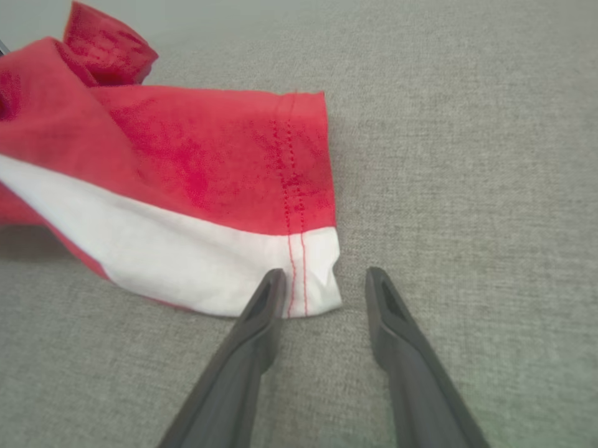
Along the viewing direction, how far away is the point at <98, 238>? Estimated at 0.102 m.
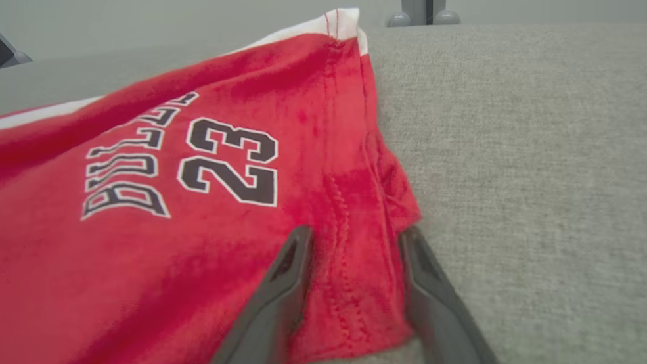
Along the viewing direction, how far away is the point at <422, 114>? Estimated at 0.134 m.
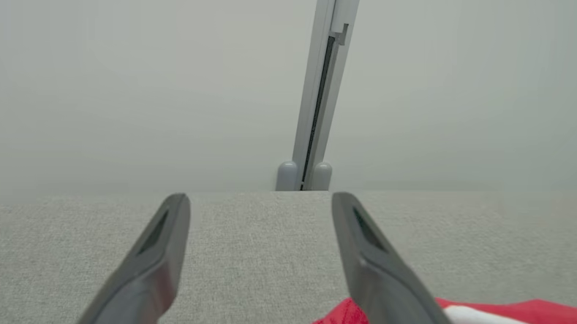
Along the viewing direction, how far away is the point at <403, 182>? Estimated at 0.801 m.
